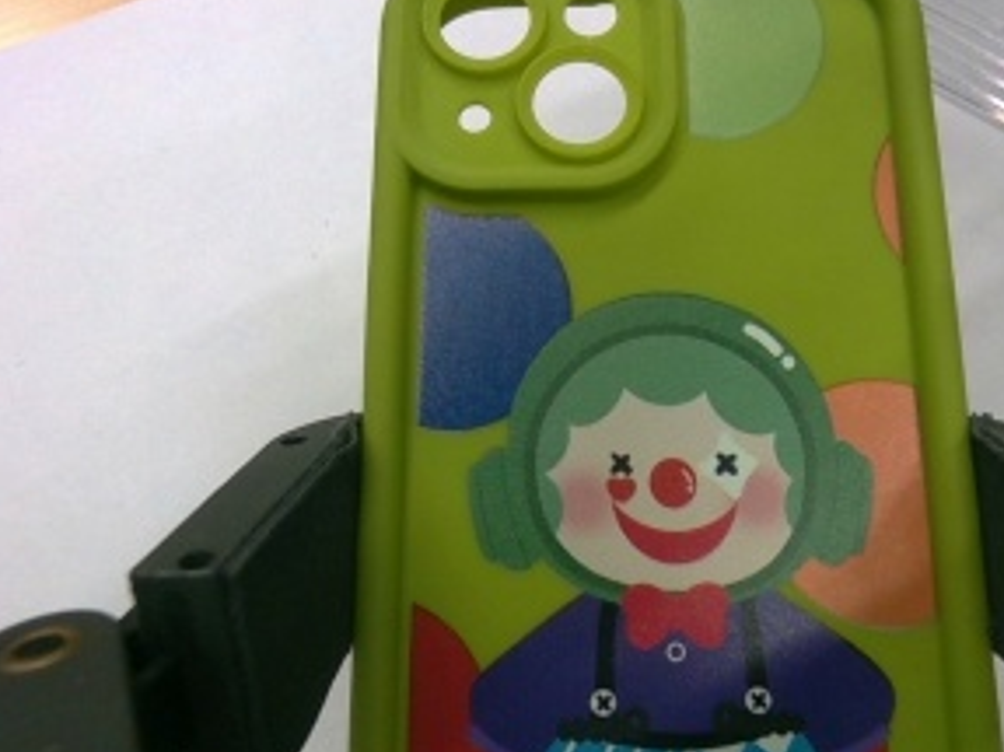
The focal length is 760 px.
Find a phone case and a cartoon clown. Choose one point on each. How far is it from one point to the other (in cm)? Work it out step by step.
Phone case: pixel (673, 631), depth ≈ 8.1 cm
Cartoon clown: pixel (683, 701), depth ≈ 8.0 cm
Difference in the image plane ≈ 0.7 cm
Depth difference = 8.1 − 8.0 = 0.1 cm
Total distance = √(difference in the image plane² + depth difference²) = √(0.7² + 0.1²) = 0.7 cm
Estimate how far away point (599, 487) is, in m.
0.084
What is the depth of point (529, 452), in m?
0.085
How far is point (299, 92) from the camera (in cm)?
26.5
